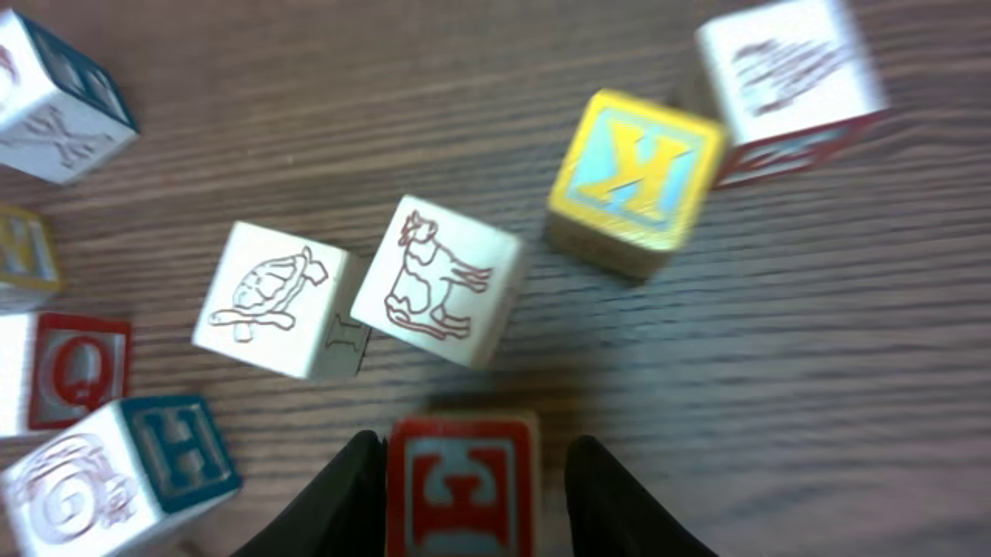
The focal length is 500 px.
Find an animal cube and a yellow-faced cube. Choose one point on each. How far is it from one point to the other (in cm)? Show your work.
Animal cube: at (276, 324), depth ≈ 11.2 cm
Yellow-faced cube: at (644, 153), depth ≈ 10.7 cm
Gap in the image plane ≈ 8.9 cm
Depth gap = 11.2 - 10.7 = 0.5 cm
Total distance = √(gap in the image plane² + depth gap²) = √(8.9² + 0.5²) = 8.9 cm
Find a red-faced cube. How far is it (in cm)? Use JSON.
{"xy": [462, 512], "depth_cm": 8.4}
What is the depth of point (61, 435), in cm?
11.3
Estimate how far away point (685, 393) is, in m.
0.13
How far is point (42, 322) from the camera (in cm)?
12.2
